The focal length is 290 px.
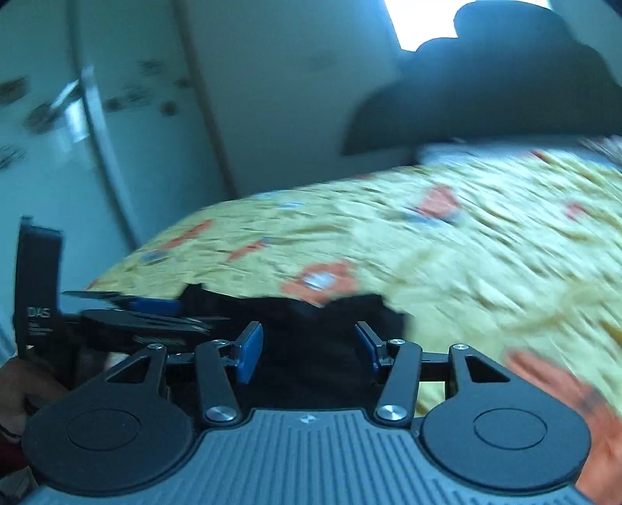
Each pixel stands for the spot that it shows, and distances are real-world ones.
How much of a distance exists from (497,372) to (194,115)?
1.783 m

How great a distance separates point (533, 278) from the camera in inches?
9.35

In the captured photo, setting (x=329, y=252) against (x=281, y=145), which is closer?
(x=329, y=252)

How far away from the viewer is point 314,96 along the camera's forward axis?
1372mm

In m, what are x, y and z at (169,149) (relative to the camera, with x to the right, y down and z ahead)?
(-0.706, -0.565, 1.281)

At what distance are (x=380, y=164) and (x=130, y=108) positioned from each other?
1.288 meters

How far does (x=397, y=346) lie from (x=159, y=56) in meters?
1.755

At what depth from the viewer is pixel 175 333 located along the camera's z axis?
179mm

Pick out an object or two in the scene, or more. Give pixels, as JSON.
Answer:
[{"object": "pants", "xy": [311, 311]}]

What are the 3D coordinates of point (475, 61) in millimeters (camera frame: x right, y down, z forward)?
(808, -962, 986)

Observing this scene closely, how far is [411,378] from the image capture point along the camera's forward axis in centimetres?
7.1

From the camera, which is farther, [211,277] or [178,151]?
[178,151]

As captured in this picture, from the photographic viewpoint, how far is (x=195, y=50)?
4.496 feet

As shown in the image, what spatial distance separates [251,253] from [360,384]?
35.7 centimetres

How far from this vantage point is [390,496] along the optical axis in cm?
3.4

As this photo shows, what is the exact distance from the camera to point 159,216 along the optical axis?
1227 mm

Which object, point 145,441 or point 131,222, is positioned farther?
point 131,222

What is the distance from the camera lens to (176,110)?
4.293 ft
